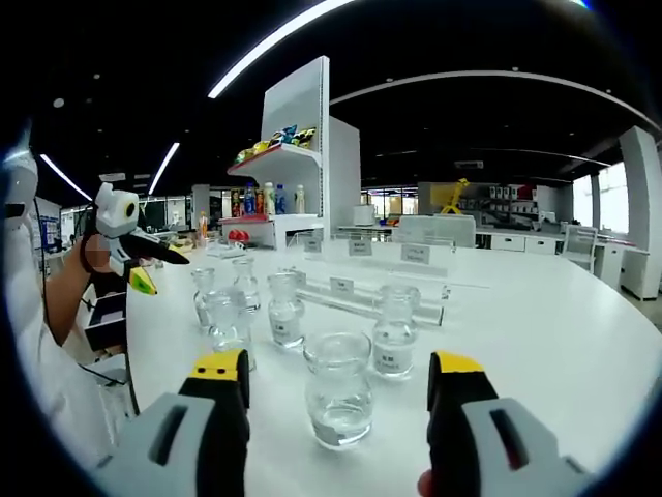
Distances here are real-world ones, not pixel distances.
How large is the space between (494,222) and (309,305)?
18.585 ft

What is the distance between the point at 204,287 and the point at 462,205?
582.3cm

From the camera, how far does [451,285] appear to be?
1.513 feet

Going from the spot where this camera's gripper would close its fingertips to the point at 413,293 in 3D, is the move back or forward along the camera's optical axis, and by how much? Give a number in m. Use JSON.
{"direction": "forward", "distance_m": 0.065}

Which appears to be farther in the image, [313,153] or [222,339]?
[313,153]

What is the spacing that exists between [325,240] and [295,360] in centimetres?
27.4

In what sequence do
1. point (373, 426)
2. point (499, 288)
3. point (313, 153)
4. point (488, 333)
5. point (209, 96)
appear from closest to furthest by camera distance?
1. point (373, 426)
2. point (488, 333)
3. point (499, 288)
4. point (313, 153)
5. point (209, 96)

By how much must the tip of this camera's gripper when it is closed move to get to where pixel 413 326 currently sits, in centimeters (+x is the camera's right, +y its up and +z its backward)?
(6.1, -1.9, -6.6)

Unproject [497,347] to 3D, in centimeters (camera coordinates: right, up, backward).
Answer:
(20.3, -12.5, -20.5)

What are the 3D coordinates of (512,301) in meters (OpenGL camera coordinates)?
(0.343, -0.103, -0.322)

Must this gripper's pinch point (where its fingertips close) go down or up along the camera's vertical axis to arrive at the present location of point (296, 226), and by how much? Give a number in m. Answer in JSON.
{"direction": "up", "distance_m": 0.178}

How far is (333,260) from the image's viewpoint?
444 millimetres

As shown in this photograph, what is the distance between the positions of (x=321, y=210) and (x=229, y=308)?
1.112m

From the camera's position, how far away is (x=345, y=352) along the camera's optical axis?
10.7cm

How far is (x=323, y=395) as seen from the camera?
0.107 meters

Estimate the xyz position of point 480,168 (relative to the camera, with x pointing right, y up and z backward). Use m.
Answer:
(3.596, 2.073, -4.414)

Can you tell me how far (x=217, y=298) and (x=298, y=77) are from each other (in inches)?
67.93

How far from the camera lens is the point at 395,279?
34.9cm

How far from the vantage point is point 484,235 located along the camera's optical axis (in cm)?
198.8

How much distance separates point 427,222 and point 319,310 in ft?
3.162

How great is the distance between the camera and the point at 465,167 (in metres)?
4.630

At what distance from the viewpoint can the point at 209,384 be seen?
0.059 m

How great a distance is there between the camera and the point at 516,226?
4.034 meters

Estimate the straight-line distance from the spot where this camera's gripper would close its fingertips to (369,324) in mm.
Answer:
195

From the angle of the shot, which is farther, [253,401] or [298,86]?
[298,86]

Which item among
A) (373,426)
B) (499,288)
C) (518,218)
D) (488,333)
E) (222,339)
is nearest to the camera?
(373,426)

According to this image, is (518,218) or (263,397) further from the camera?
(518,218)
